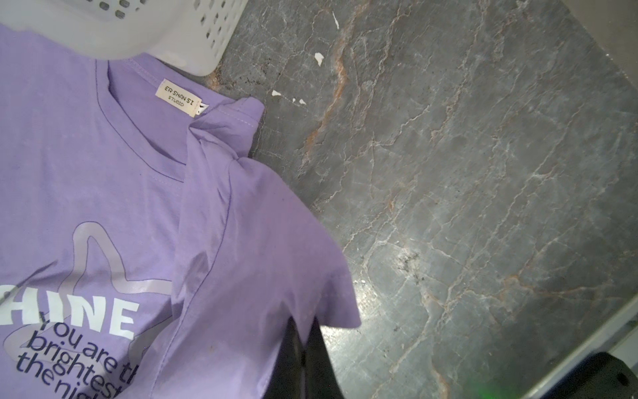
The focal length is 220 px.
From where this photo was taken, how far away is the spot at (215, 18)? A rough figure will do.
0.15 m
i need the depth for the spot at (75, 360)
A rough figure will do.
0.21 m
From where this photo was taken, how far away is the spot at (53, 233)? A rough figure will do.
0.21 m
